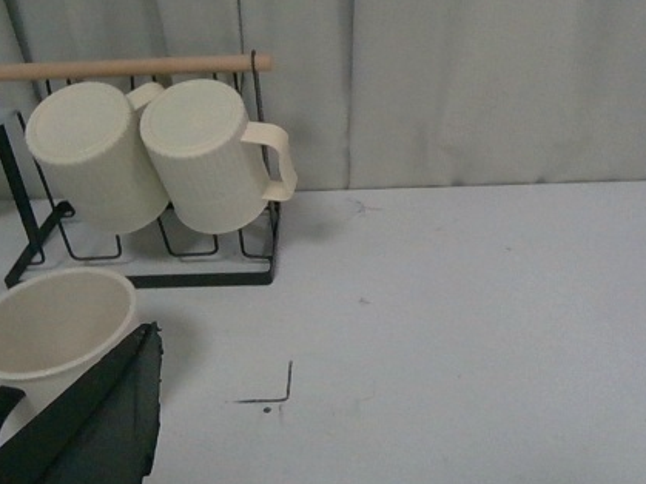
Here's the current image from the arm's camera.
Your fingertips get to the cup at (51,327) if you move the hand 197 mm to the left, 211 mm down and 227 mm forward.
